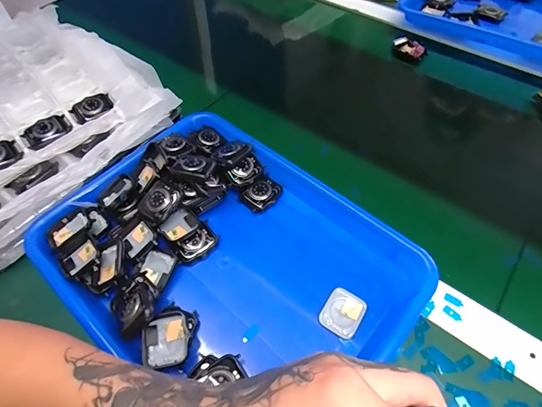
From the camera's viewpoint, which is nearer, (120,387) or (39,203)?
(120,387)

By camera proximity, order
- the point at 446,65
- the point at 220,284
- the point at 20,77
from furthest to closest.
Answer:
the point at 446,65, the point at 20,77, the point at 220,284

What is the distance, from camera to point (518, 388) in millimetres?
282

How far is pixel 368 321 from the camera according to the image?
12.30 inches

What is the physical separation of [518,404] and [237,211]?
0.30m

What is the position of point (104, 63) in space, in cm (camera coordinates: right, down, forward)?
(-21.8, -18.3, 45.0)

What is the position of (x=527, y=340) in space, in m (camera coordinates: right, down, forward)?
(0.223, 0.119, 0.301)

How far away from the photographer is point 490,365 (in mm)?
291

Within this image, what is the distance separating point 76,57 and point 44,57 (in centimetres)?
5.8

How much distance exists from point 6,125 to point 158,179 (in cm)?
19.8

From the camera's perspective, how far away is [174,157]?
0.38 meters

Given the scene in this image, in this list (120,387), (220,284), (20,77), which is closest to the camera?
(120,387)

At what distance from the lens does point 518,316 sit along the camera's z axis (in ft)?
1.49

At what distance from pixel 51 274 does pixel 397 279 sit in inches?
12.64

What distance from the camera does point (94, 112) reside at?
0.40 m

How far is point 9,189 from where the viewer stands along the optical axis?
362mm

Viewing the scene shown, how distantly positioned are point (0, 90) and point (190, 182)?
0.990ft

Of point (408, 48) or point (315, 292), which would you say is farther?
point (408, 48)

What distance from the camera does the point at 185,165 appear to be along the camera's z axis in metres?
0.36

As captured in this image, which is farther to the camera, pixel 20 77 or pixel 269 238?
pixel 20 77

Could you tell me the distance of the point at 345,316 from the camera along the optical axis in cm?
31.2

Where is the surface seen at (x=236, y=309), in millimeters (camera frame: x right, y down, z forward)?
(-33, 102, 332)

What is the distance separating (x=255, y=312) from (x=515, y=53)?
0.53m
